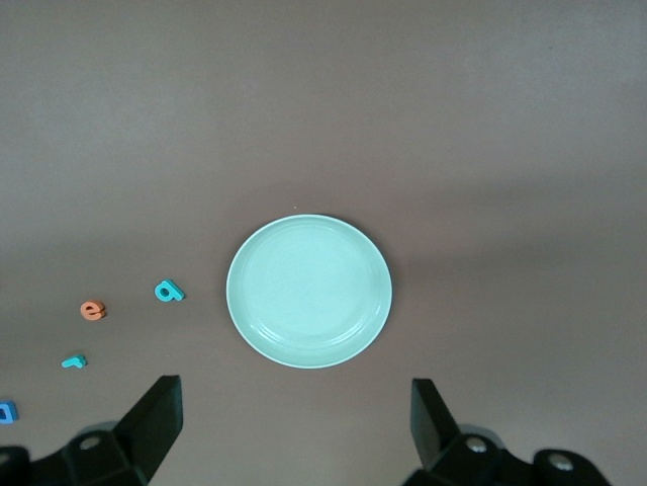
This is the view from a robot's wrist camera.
Query: Is the gripper's aim off the blue plate located at (308, 280) by no more than 10 millimetres?
Result: No
Query: how far do the fingers have to go forward to get to the blue plate located at (308, 280)
Result: 323 millimetres
